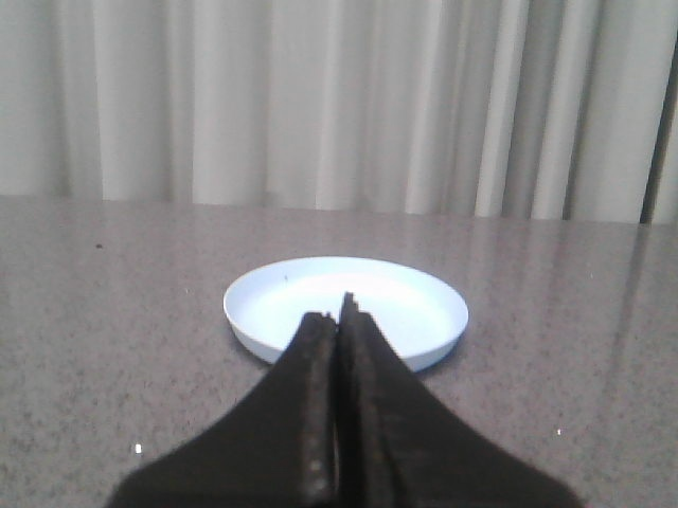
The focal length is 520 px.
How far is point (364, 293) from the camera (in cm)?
46.0
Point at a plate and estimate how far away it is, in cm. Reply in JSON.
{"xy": [420, 314], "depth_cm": 42.1}
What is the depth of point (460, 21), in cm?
68.7
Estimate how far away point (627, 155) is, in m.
0.746
